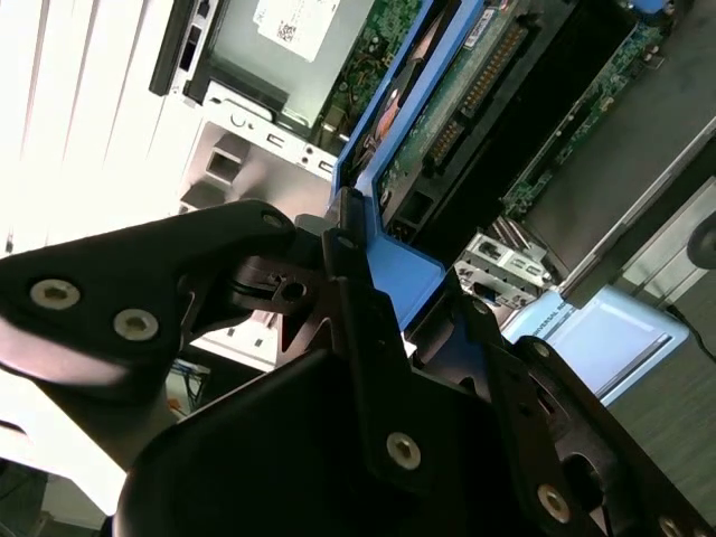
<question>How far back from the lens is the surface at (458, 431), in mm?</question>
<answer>82 mm</answer>
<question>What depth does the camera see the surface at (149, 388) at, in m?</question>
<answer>0.068 m</answer>
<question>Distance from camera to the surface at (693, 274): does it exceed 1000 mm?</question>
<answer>no</answer>
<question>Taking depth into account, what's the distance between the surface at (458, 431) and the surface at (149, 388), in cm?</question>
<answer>5.4 cm</answer>
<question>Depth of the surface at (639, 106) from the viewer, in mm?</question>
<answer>382 mm</answer>
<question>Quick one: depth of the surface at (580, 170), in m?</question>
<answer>0.422 m</answer>
